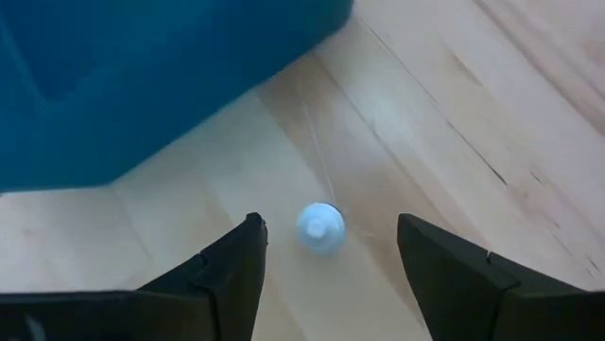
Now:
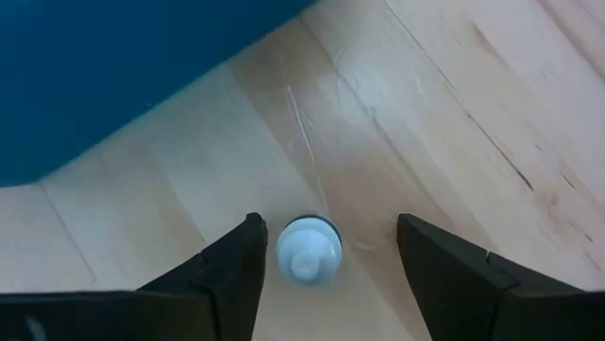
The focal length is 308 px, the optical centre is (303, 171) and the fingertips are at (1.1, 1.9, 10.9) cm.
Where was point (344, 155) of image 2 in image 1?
[351, 161]
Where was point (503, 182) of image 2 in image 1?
[482, 178]
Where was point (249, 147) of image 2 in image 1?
[273, 156]
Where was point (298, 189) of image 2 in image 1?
[313, 190]
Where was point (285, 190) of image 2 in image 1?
[302, 191]
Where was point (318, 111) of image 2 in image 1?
[328, 125]
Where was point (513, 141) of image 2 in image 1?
[487, 144]
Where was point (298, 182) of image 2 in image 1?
[313, 183]
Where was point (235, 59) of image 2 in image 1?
[262, 85]
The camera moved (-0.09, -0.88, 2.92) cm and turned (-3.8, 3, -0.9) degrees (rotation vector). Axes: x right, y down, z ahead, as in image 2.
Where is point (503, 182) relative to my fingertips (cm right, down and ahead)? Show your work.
In image 1: (482, 178)
Lens distortion: small
Corrected for the turn = (482, 178) rotated by (3.8, -3, 0.9) degrees = (461, 160)
Shift in x = 461 − 503 = -42 px
Pixels from centre = 461 − 303 = 158 px
Depth = (focal length × move right − pixels from centre × move ahead) / shift = (308 × (-0.09) − 158 × 2.92) / (-42) = (-27.72 − 461.36) / (-42) = -489.08 / (-42) = 11.6 cm
Right of the camera = (x − centre x) × depth / focal length = (503 − 303) × 11.6 / 308 = 7.5 cm
Down from the camera = (y − centre y) × depth / focal length = (182 − 171) × 11.6 / 308 = 0.4 cm
From the fingertips = (right, down, depth) − fingertips = (7.5, 0.4, 11.6) − (1.1, 1.9, 10.9) = (6.4, -1.5, 0.7) cm
Between the fingers? no
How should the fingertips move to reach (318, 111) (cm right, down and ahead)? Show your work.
In image 1: (328, 125)
Lens distortion: small
Corrected for the turn = (328, 125) rotated by (3.8, -3, 0.9) degrees = (313, 104)
Shift in y = 104 − 111 = -7 px, too small to triangulate
Depth by eye ≈ 12.1 cm
Right of the camera = (x − centre x) × depth / focal length = (318 − 303) × 12.1 / 308 = 0.6 cm
Down from the camera = (y − centre y) × depth / focal length = (111 − 171) × 12.1 / 308 = -2.4 cm
From the fingertips = (right, down, depth) − fingertips = (0.6, -2.4, 12.1) − (1.1, 1.9, 10.9) = (-0.5, -4.3, 1.2) cm
Between the fingers? no
